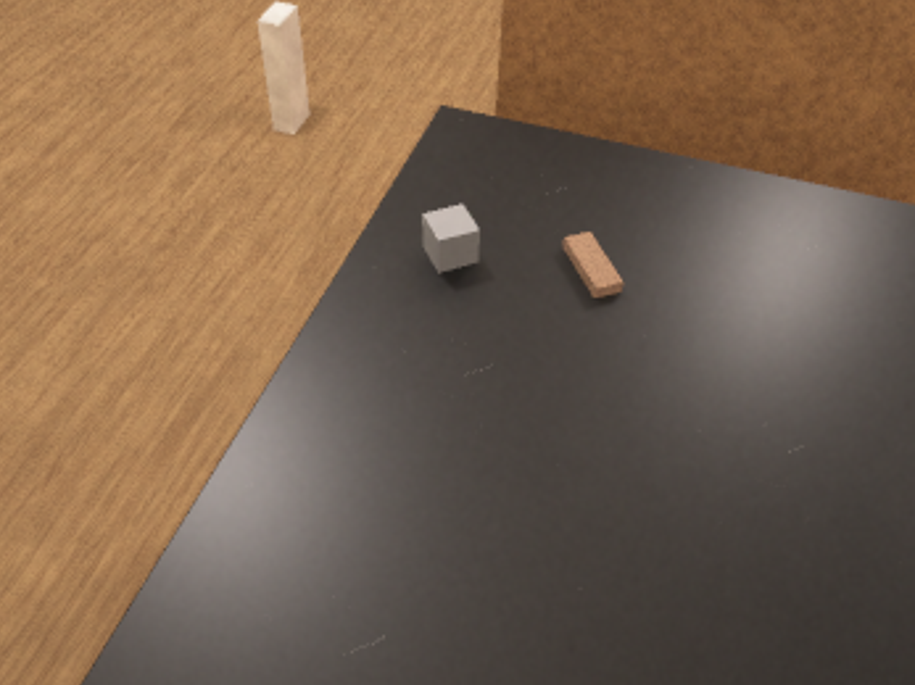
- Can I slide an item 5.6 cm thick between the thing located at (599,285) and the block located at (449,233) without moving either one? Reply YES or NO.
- YES
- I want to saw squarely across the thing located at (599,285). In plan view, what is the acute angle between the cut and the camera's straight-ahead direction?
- ~71 deg
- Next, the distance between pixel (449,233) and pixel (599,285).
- ~14.9 cm
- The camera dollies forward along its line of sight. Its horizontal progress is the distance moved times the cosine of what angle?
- ~48 deg
